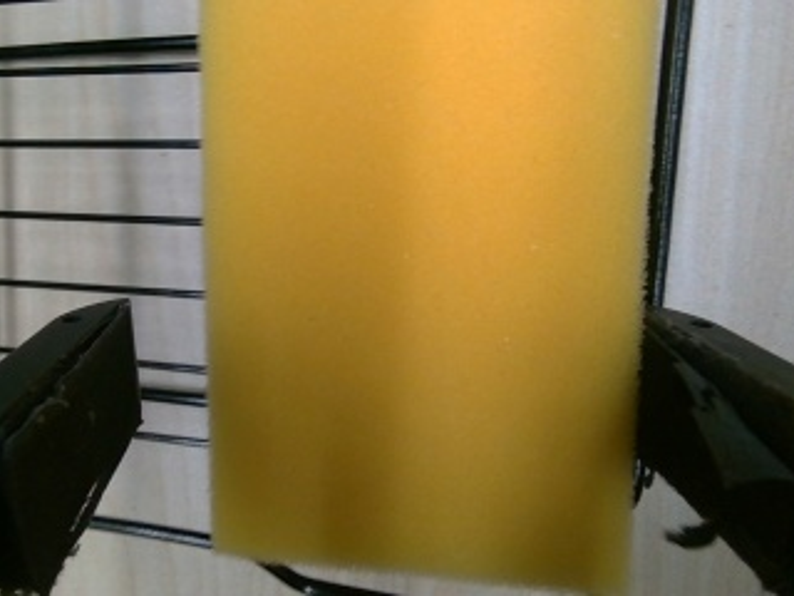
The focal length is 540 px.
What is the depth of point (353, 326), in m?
0.087
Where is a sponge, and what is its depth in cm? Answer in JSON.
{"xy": [420, 284], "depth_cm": 8.4}
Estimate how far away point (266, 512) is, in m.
0.093
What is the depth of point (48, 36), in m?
0.165
